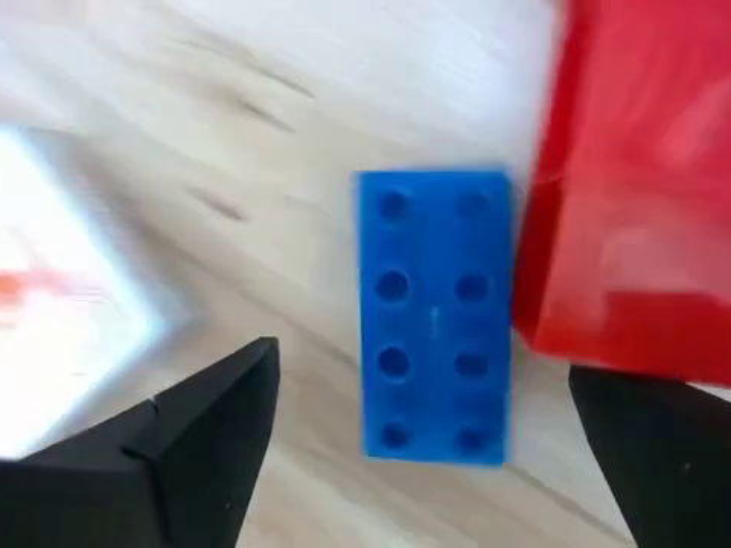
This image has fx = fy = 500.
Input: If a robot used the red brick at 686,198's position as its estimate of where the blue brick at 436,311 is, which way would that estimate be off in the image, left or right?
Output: right
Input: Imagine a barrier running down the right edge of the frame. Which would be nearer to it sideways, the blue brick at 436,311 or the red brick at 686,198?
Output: the red brick
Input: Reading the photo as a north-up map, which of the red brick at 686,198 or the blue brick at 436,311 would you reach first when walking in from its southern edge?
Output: the blue brick
